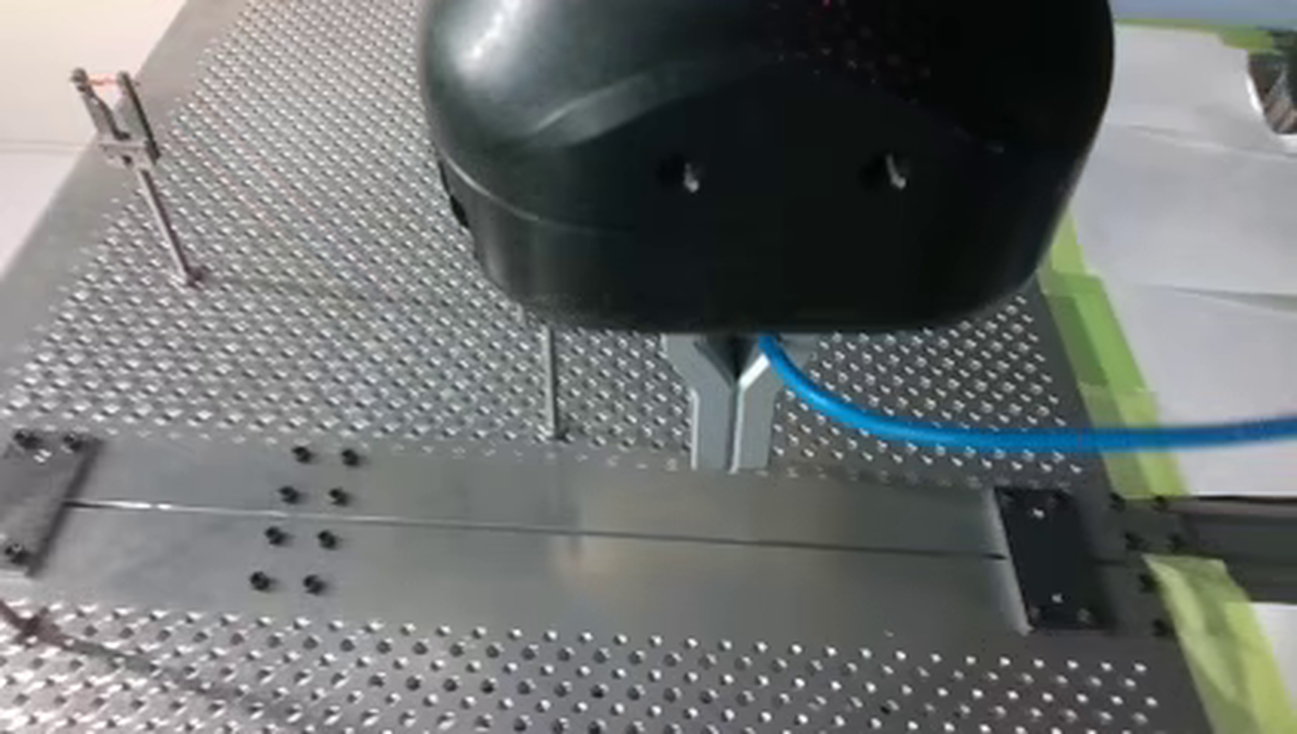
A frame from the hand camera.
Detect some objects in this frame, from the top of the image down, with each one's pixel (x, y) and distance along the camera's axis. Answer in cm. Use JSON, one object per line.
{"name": "thin metal rod", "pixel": [185, 273], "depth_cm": 68.7}
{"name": "thin metal rod", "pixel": [555, 423], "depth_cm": 61.5}
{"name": "black rectangular bracket", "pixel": [38, 469], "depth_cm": 57.4}
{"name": "black rectangular bracket", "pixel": [1044, 530], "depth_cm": 59.0}
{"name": "green tape", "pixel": [1222, 637], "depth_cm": 55.3}

